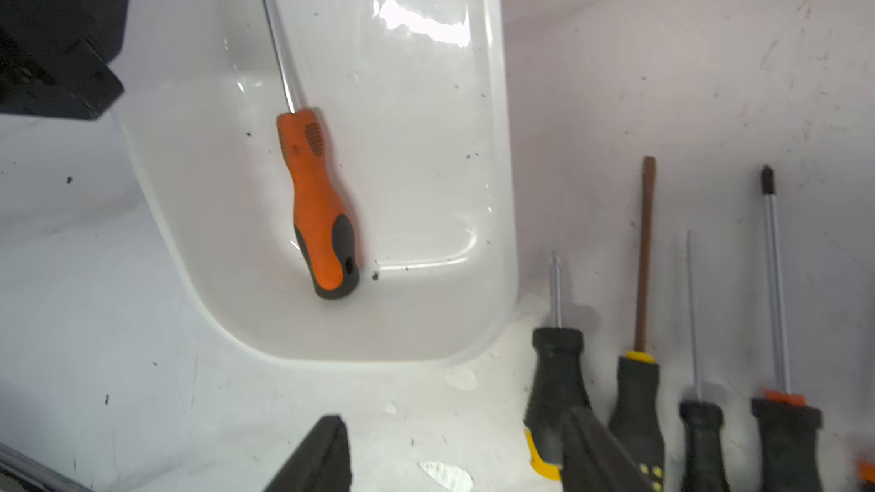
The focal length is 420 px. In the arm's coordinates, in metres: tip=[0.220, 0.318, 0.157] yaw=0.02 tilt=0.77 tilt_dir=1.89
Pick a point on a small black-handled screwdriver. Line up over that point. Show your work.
Small black-handled screwdriver: at (556, 393)
Going straight down, the gripper lands at: (525, 373)
Error right in the image ~ 0.017 m
Error up in the image ~ -0.004 m
Image right, in the arm's axes = (cos(yaw), sin(yaw)) = (cos(0.02), sin(0.02)) = (1.000, 0.020)
Image up, in the arm's axes = (-sin(yaw), cos(yaw)) = (-0.020, 1.000)
Move = error right * image right + error up * image up = 0.017 * (1.000, 0.020) + (-0.004) * (-0.020, 1.000) = (0.017, -0.004) m
New position = tip + move = (0.220, 0.318) + (0.017, -0.004) = (0.237, 0.314) m
Distance to move = sqrt(0.017**2 + (-0.004)**2) = 0.017 m
Lined up to begin with (within 0.02 m)? 0.017 < 0.02, so yes
